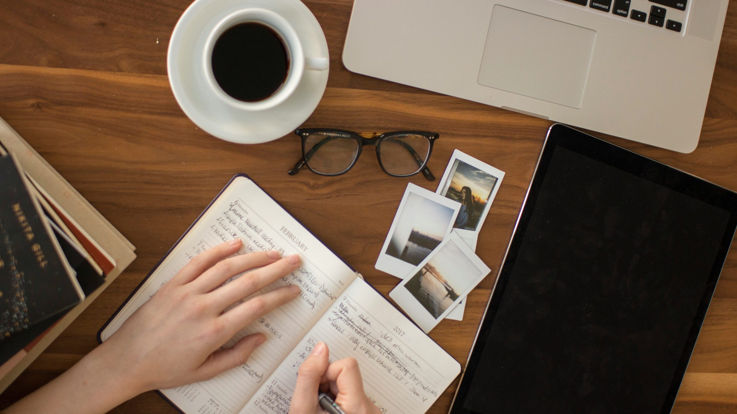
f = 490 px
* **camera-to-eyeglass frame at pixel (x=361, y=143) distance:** 18.8 inches
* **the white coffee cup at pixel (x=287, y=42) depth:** 15.8 inches
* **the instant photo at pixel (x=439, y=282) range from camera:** 19.8 inches
